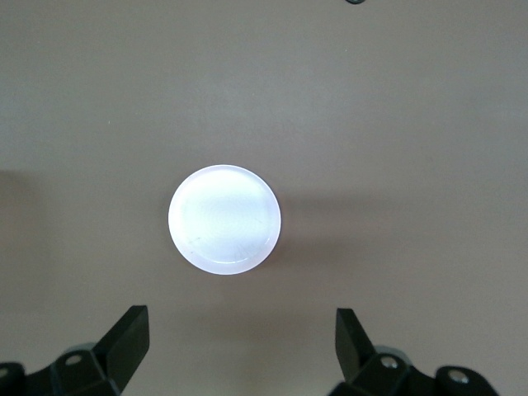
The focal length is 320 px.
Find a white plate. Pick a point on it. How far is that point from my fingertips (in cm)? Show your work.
Where the fingertips would meet: pixel (245, 315), depth ≈ 16.4 cm
White plate: pixel (224, 212), depth ≈ 53.6 cm
Ahead = object depth - fingertip depth = 53.6 - 16.4 = 37.2 cm
Right of the fingertips ≈ -5.8 cm
Down from the fingertips ≈ -3.8 cm
Total distance = √(ahead² + right² + down²) = √(37.2² + (-5.8)² + (-3.8)²) = 37.8 cm
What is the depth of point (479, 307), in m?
0.558
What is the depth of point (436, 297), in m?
0.557
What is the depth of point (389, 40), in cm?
49.1
